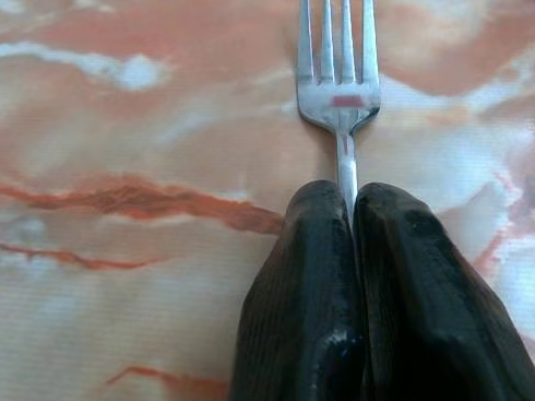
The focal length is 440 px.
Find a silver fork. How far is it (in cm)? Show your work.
Location: (339, 105)
Opposite edges: (298, 100), (379, 95)
Size in the image = √((379 − 298)² + (100 − 95)²) = 81 px
Physical size ≈ 2.3 cm
Depth = focal length × physical size / size in the image = 440 × 2.3 / 81 = 12.5 cm
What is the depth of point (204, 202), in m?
0.11
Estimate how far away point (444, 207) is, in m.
0.11
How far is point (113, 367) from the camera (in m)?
0.09
